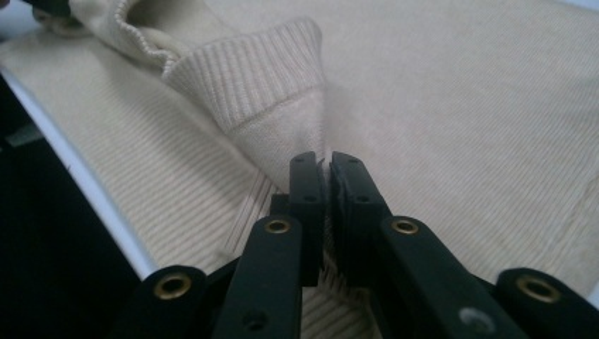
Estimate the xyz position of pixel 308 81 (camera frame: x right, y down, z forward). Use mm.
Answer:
(4, -40, 140)

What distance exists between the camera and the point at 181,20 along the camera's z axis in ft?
0.750

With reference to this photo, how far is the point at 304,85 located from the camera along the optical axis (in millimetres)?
137

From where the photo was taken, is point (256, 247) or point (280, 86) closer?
point (256, 247)

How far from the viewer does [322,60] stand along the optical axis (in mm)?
216

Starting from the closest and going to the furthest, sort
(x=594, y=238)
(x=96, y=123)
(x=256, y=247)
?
1. (x=256, y=247)
2. (x=594, y=238)
3. (x=96, y=123)

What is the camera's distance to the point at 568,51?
0.212 meters

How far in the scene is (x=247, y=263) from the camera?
0.198 ft

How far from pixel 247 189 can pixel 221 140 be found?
42 millimetres

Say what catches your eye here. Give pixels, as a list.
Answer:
- ribbed cuff-like band (247, 78)

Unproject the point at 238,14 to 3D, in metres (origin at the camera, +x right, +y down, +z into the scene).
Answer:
(-0.051, -0.128, 0.254)

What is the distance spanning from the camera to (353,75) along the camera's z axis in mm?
206

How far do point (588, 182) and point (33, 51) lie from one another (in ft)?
1.196

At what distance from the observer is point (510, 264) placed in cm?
12.4

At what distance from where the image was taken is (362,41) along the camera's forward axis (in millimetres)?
229

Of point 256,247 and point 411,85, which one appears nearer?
point 256,247

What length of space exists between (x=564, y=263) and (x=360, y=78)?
0.471ft

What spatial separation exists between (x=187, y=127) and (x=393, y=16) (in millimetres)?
187
